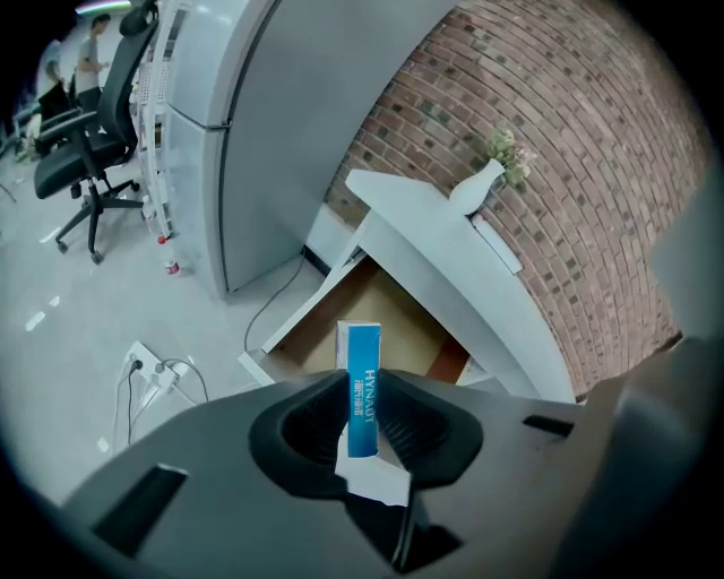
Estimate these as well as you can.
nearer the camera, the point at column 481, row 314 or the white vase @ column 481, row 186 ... the point at column 481, row 314
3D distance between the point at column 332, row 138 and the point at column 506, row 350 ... 30.1 inches
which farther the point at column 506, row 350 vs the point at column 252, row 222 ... the point at column 252, row 222
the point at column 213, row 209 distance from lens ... 13.6 inches
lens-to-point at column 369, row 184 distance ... 6.0 inches
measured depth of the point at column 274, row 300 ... 32.5 inches
